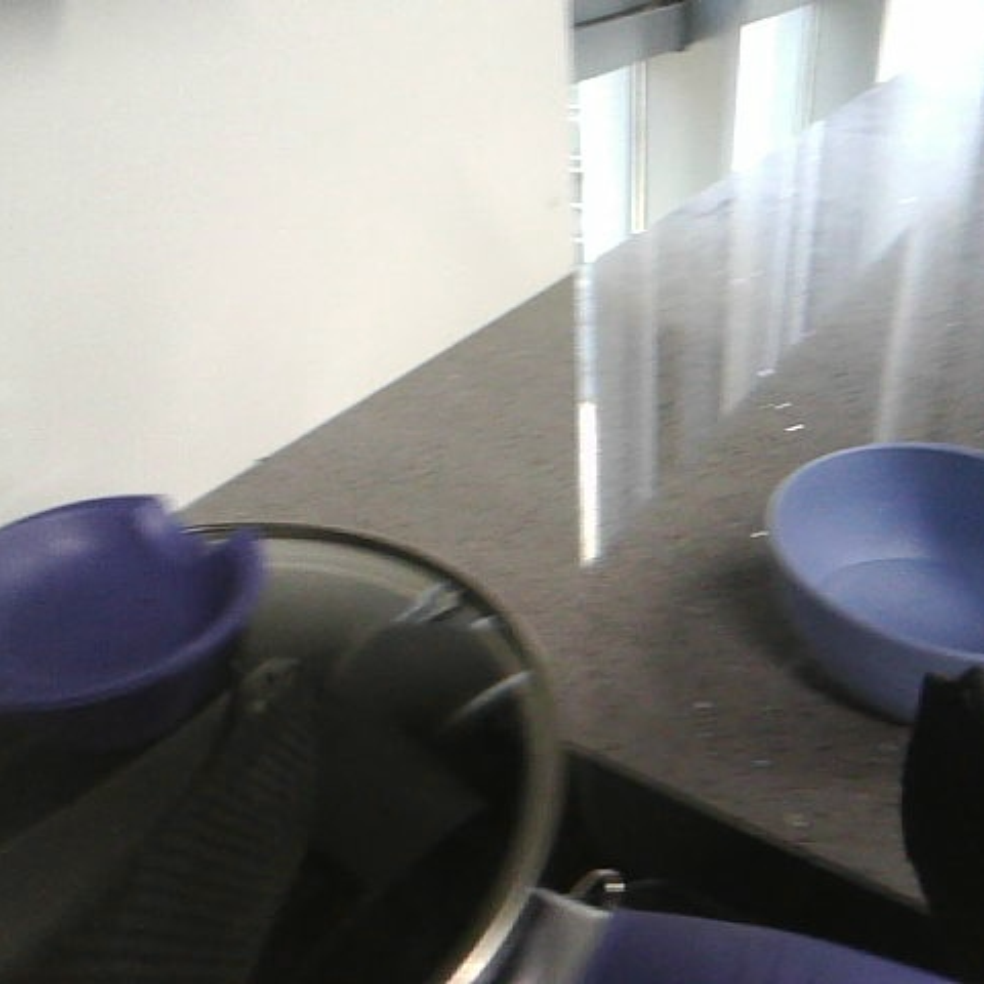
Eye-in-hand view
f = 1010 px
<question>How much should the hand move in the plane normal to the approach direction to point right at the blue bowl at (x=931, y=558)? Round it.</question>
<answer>right 6 in, down 5 in</answer>
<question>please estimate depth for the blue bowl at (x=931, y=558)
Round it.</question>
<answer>about 18 in</answer>
